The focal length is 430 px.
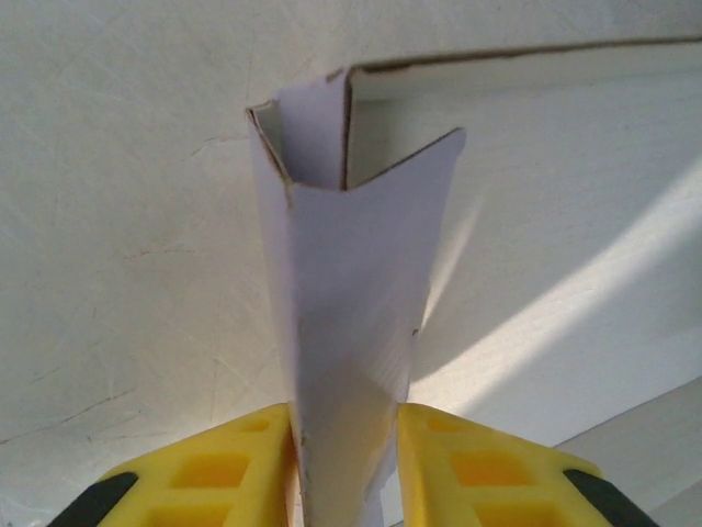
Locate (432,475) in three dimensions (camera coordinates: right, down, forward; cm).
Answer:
(1.3, 3.2, 6.5)

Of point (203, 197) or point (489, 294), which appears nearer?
point (203, 197)

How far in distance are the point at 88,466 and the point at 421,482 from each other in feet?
0.277

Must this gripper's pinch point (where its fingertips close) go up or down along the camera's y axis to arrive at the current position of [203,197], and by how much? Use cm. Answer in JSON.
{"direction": "up", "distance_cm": 5.2}

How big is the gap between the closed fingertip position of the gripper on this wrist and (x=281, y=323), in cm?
3.5

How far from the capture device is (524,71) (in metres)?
0.143

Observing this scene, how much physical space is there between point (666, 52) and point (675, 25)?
11 mm

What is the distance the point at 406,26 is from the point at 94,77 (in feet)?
0.281

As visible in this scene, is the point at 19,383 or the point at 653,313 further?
the point at 653,313

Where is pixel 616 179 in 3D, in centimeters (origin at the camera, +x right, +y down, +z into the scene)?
(10.3, -3.2, 16.2)

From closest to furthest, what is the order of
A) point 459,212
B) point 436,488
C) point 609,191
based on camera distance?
point 436,488 → point 459,212 → point 609,191

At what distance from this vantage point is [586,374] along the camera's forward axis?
0.162 meters

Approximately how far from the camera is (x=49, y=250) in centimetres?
9.8

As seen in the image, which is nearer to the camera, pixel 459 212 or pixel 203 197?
pixel 203 197

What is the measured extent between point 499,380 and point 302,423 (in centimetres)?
9.2

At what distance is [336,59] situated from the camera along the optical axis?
12.0 cm

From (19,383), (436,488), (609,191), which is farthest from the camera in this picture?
(609,191)

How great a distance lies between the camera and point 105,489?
0.060m

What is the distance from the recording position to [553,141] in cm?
15.0

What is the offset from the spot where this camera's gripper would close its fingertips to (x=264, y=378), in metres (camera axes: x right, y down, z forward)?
(-0.023, -0.004, 0.025)

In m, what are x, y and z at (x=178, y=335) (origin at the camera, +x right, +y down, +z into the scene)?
(-0.042, 0.018, 0.110)

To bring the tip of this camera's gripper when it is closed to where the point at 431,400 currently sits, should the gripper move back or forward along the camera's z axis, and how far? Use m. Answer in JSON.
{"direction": "forward", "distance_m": 0.045}

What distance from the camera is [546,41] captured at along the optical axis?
0.146 meters

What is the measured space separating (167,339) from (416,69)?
0.104 meters

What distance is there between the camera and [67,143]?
3.87 inches

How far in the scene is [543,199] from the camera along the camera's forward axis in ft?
0.489
